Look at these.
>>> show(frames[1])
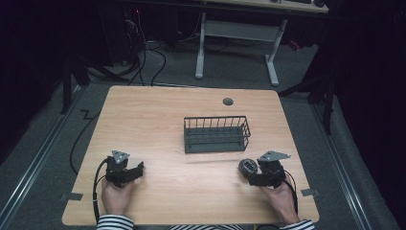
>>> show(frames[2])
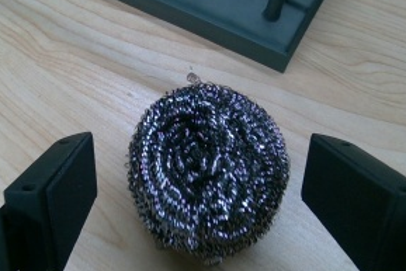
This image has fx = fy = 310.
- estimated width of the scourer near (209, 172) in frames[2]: 60 mm
